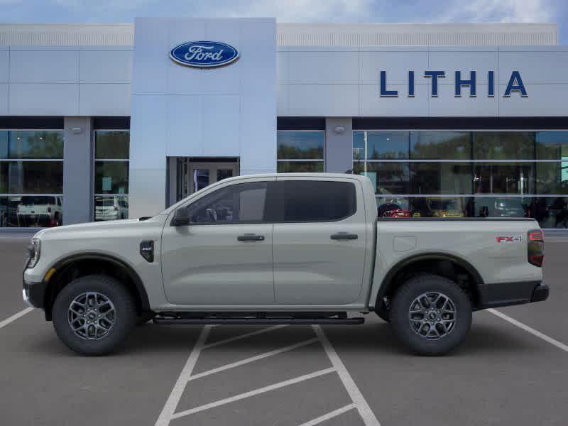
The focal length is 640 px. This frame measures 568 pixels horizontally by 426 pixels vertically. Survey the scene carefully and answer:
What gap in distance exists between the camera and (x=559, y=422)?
454 cm

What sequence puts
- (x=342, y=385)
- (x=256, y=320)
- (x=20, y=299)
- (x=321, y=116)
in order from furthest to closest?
(x=321, y=116)
(x=20, y=299)
(x=256, y=320)
(x=342, y=385)

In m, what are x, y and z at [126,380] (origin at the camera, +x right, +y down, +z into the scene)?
(-1.39, 1.48, 5.67)

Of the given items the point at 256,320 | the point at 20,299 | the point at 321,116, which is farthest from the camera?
the point at 321,116

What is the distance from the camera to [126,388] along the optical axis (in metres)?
5.40

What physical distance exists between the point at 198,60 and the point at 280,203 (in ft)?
55.9

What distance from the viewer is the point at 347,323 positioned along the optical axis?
6465 millimetres

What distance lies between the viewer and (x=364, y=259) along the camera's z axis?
6551 millimetres

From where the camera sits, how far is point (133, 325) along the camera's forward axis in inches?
262

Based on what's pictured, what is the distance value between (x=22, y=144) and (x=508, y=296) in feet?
75.0

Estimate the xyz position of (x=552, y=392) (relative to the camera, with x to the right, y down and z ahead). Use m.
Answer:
(2.22, 1.48, 5.29)

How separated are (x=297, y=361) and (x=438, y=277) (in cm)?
169

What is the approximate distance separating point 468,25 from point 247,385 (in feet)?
89.7

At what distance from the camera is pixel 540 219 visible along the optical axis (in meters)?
25.4

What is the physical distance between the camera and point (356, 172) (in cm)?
2445

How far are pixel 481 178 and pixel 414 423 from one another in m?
21.9

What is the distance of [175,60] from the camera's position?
74.5 ft

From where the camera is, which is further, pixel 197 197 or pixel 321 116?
pixel 321 116

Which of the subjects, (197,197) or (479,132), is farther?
(479,132)

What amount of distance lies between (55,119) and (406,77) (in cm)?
1350

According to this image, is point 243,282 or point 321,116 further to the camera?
point 321,116

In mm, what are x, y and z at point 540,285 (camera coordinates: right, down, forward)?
(2673, 750, 6668)

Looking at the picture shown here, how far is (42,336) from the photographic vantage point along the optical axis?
25.1 feet
